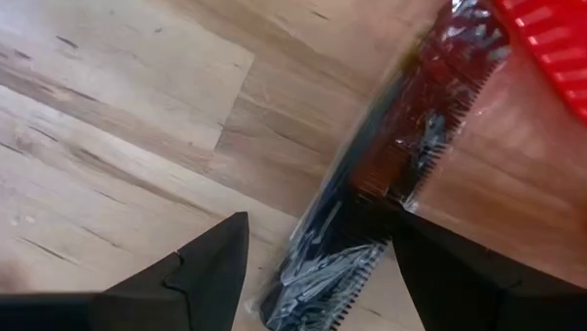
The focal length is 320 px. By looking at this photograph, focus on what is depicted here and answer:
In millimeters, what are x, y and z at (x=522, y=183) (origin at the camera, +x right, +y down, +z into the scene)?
(79, 6, 109)

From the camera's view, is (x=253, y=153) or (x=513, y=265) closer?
(x=513, y=265)

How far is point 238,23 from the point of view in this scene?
10.1 cm

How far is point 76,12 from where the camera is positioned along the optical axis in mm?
99

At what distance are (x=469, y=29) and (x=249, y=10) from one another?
68 mm

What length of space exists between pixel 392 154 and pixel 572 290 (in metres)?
0.055

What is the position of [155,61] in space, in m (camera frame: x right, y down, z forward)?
(-0.044, -0.033, 0.102)

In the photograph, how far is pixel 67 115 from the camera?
0.102m

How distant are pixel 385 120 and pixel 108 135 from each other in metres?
0.089

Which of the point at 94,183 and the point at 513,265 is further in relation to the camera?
the point at 94,183

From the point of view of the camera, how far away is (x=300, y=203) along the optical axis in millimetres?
107

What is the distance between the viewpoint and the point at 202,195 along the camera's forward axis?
0.106m

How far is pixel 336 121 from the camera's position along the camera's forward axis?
0.345ft

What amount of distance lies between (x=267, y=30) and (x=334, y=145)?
4.2 cm

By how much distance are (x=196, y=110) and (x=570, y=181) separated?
13.0cm

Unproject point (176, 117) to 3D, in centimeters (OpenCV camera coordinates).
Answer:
(-3.8, -1.6, 10.3)

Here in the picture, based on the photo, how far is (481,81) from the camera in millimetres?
100

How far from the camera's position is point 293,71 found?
0.339 ft

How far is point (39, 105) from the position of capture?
10.2cm

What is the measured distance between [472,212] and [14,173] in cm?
15.3

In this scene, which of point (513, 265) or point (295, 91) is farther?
point (295, 91)
